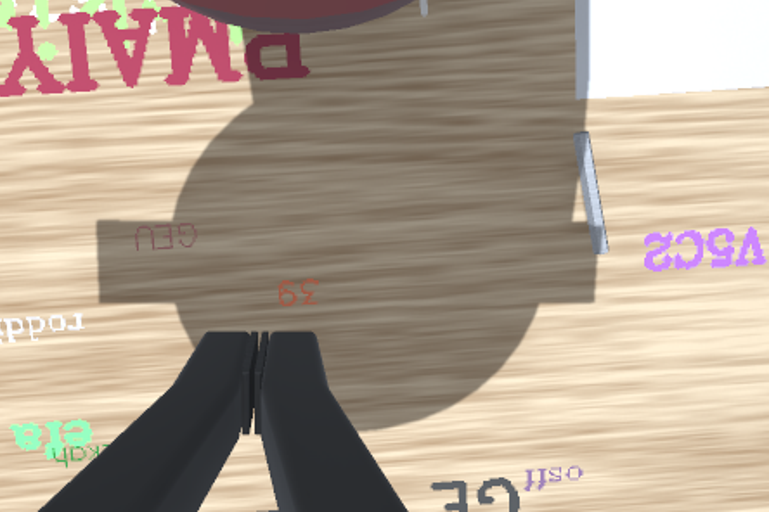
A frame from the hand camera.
Prompt: Does the direction the gripper faces take it within 0.6 inches of the point at (148, 213)? Return JSON.
Response: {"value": false}

Prompt: Work out how the tool tip must move in its own frame to touch the driver bit. [inches] Round it. Return JSON. Count right and down and forward as positive.
Response: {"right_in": 3, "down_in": -1, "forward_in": 1}

Prompt: Right or left: which way to slide the gripper toward the point at (416, 146)? Return JSON.
Response: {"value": "right"}

